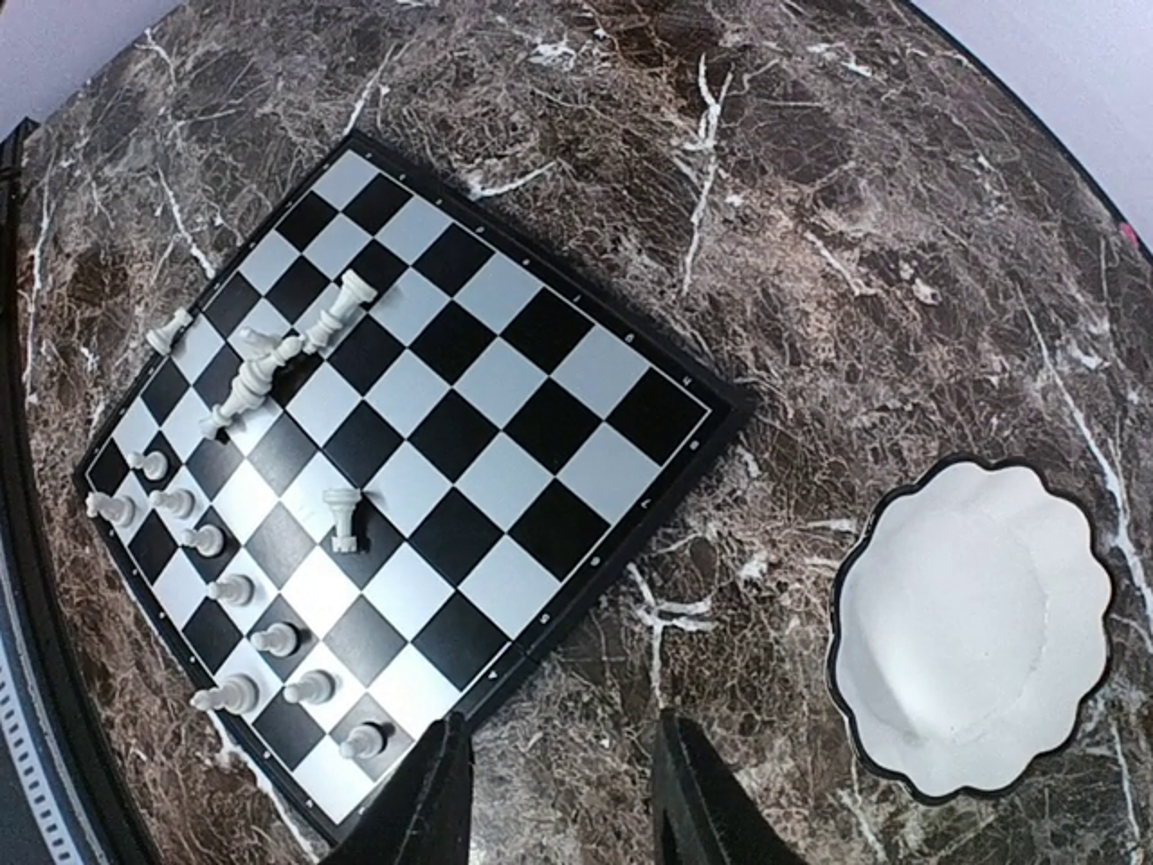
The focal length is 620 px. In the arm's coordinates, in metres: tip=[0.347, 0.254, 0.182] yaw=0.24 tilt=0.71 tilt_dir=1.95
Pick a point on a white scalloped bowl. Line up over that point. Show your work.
White scalloped bowl: at (975, 590)
Where the gripper would land: (611, 652)
Offset right in the image ≈ 0.167 m
Offset up in the image ≈ 0.016 m
Image right, in the arm's axes = (cos(yaw), sin(yaw)) = (cos(0.24), sin(0.24)) = (0.971, 0.238)
Image up, in the arm's axes = (-sin(yaw), cos(yaw)) = (-0.238, 0.971)
Move = offset right × image right + offset up × image up = 0.167 × (0.971, 0.238) + 0.016 × (-0.238, 0.971) = (0.158, 0.055) m
New position = tip + move = (0.347, 0.254) + (0.158, 0.055) = (0.505, 0.309) m
Distance to move = √(0.158² + 0.055²) = 0.167 m
Lined up before moving (within 0.02 m)? 0.167 ≥ 0.02, so no
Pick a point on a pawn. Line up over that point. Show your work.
Pawn: at (206, 539)
Where the gripper would land: (611, 652)
Offset right in the image ≈ -0.196 m
Offset up in the image ≈ 0.046 m
Image right, in the arm's axes = (cos(yaw), sin(yaw)) = (cos(0.24), sin(0.24)) = (0.971, 0.238)
Image up, in the arm's axes = (-sin(yaw), cos(yaw)) = (-0.238, 0.971)
Move = offset right × image right + offset up × image up = -0.196 × (0.971, 0.238) + 0.046 × (-0.238, 0.971) = (-0.201, -0.002) m
New position = tip + move = (0.347, 0.254) + (-0.201, -0.002) = (0.146, 0.252) m
Distance to move = √((-0.201)² + (-0.002)²) = 0.201 m
Lined up before moving (within 0.02 m)? 0.201 ≥ 0.02, so no
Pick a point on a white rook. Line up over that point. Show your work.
White rook: at (238, 694)
Where the gripper would land: (611, 652)
Offset right in the image ≈ -0.174 m
Offset up in the image ≈ -0.029 m
Image right, in the arm's axes = (cos(yaw), sin(yaw)) = (cos(0.24), sin(0.24)) = (0.971, 0.238)
Image up, in the arm's axes = (-sin(yaw), cos(yaw)) = (-0.238, 0.971)
Move = offset right × image right + offset up × image up = -0.174 × (0.971, 0.238) + (-0.029) × (-0.238, 0.971) = (-0.162, -0.070) m
New position = tip + move = (0.347, 0.254) + (-0.162, -0.070) = (0.185, 0.184) m
Distance to move = √((-0.162)² + (-0.070)²) = 0.176 m
Lined up before moving (within 0.02 m)? 0.176 ≥ 0.02, so no
